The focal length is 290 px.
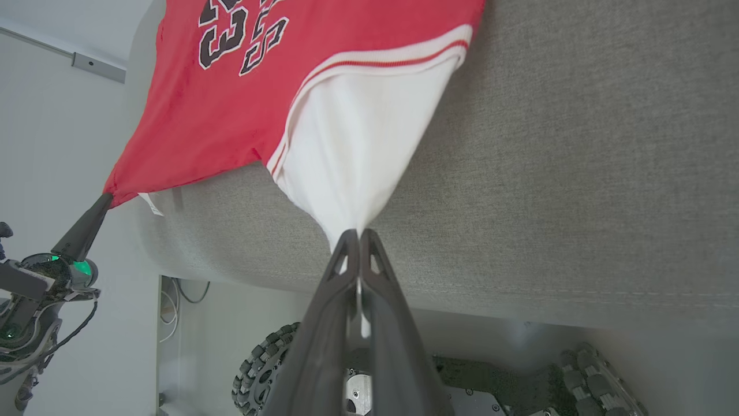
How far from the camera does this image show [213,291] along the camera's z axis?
3.103 feet

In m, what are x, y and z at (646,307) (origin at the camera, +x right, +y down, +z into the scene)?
(0.137, 0.050, 0.135)

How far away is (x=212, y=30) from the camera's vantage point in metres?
0.281

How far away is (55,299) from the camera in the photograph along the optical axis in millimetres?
268

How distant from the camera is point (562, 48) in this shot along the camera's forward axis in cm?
12.8

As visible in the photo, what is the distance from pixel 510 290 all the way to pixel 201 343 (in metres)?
1.122

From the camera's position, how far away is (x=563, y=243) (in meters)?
0.143

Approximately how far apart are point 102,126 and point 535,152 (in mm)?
1046

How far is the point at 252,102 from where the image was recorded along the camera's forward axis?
0.227 m

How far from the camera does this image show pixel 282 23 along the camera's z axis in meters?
0.210

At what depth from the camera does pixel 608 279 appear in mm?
139

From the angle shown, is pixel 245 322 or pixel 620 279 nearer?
pixel 620 279

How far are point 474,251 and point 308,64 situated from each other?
0.156 m

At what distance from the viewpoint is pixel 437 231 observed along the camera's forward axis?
0.174 m

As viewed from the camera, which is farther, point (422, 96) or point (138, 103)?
point (138, 103)

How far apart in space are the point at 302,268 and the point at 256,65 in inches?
6.93

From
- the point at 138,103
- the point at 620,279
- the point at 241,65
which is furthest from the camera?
the point at 138,103

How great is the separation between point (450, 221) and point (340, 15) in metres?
0.139

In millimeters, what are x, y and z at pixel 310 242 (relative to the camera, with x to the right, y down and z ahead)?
(-49, 30, 237)

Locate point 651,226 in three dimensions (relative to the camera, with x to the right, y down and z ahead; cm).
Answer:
(12.8, 0.9, 12.3)

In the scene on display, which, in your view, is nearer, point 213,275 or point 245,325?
point 213,275

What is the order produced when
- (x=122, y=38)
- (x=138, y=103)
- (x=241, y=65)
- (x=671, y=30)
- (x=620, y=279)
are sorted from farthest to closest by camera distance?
(x=122, y=38)
(x=138, y=103)
(x=241, y=65)
(x=620, y=279)
(x=671, y=30)

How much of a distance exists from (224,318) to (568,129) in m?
1.020
